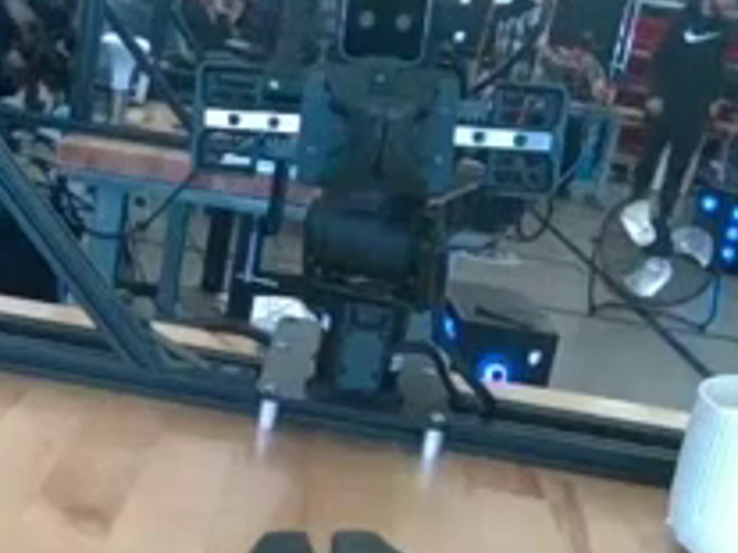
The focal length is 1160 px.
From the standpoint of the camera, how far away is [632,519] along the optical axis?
0.724m

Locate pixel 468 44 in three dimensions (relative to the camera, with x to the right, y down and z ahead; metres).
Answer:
(0.046, -0.112, 0.607)

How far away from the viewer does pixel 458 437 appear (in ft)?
2.557

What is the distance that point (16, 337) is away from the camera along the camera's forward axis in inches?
31.52

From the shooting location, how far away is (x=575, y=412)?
84.0 cm

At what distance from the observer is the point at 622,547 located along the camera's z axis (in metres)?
0.676

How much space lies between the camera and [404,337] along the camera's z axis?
0.764 m

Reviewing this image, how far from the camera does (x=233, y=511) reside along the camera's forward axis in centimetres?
61.6

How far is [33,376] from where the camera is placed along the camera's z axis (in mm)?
770

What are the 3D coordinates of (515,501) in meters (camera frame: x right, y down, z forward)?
(0.086, 0.136, 0.719)

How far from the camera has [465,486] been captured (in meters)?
0.723
